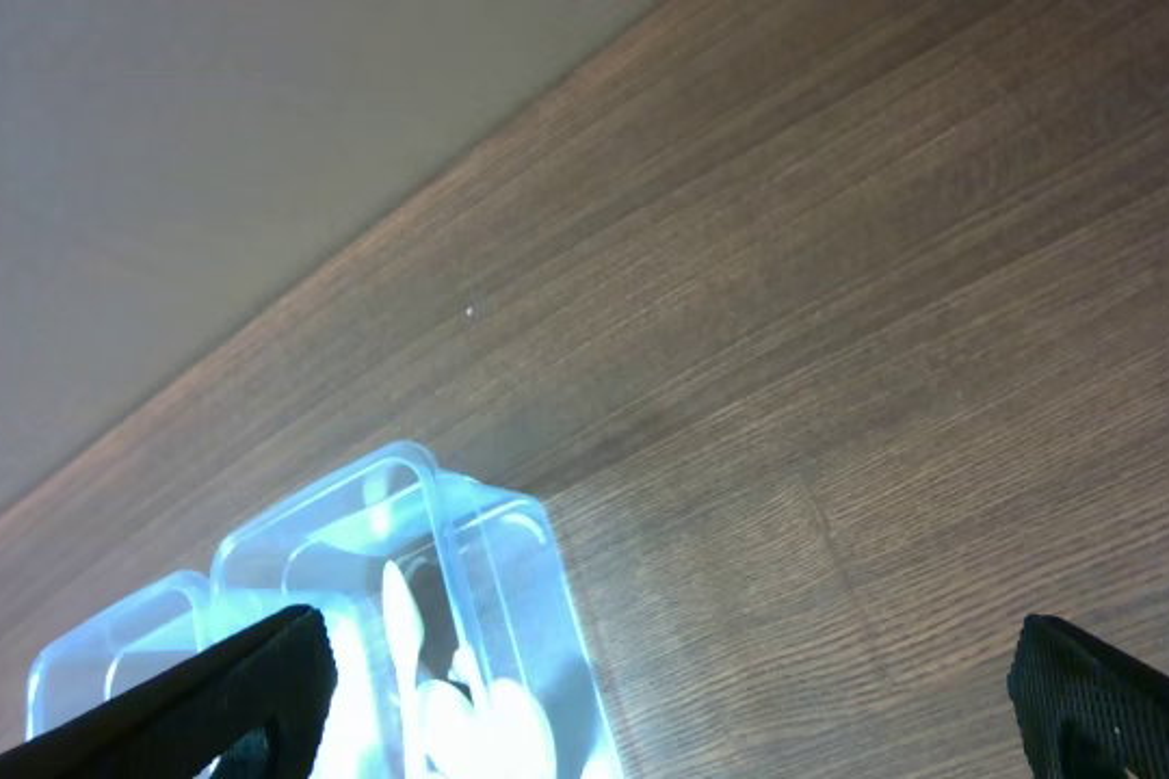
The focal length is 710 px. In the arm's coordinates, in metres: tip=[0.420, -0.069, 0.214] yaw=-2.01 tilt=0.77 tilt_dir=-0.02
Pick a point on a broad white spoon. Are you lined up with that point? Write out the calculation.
Broad white spoon: at (401, 606)
Where the gripper would land if lowered straight down: (867, 600)
Error right in the image ~ -0.247 m
Error up in the image ~ -0.009 m
Image right, in the arm's axes = (cos(yaw), sin(yaw)) = (cos(-2.01), sin(-2.01)) = (-0.425, -0.905)
Image up, in the arm's axes = (-sin(yaw), cos(yaw)) = (0.905, -0.425)
Move = error right * image right + error up * image up = -0.247 * (-0.425, -0.905) + (-0.009) * (0.905, -0.425) = (0.097, 0.227) m
Goal = tip + move = (0.420, -0.069) + (0.097, 0.227) = (0.517, 0.158) m
Length of the move = sqrt(0.097**2 + 0.227**2) = 0.247 m
Lined up (within 0.02 m)? 0.247 >= 0.02, so no
